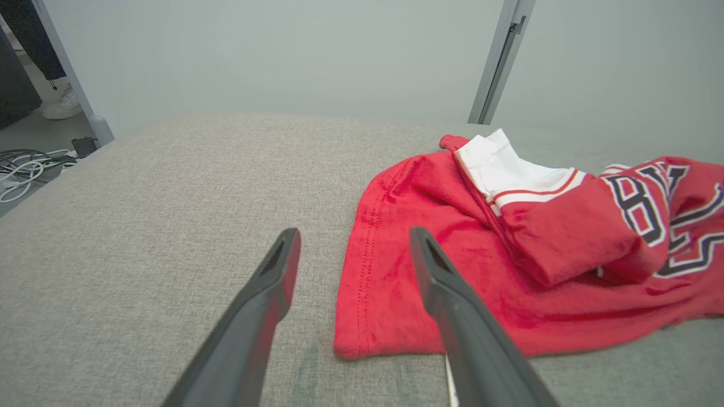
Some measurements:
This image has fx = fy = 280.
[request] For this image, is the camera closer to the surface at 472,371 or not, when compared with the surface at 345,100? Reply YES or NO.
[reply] YES
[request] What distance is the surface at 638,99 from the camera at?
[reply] 66.6cm
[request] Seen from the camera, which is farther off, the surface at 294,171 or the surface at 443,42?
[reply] the surface at 443,42
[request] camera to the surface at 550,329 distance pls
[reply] 15.9cm
